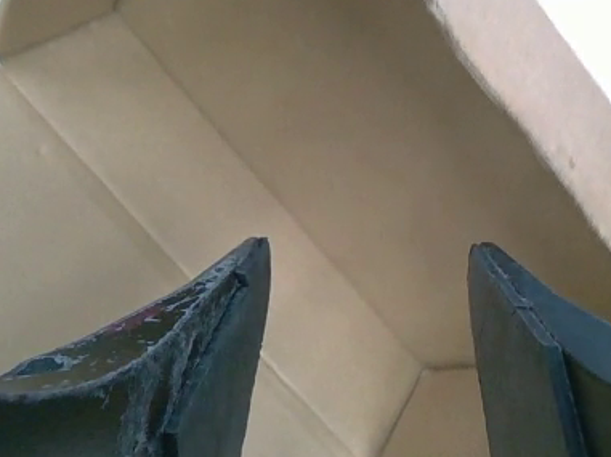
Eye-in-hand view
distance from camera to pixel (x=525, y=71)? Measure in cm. Approximately 14.8 cm.
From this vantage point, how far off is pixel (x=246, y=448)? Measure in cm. It's roughly 29.5 cm from the lens.
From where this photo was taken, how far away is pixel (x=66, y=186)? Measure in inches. 11.1 in, roughly.
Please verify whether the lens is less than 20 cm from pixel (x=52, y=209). No
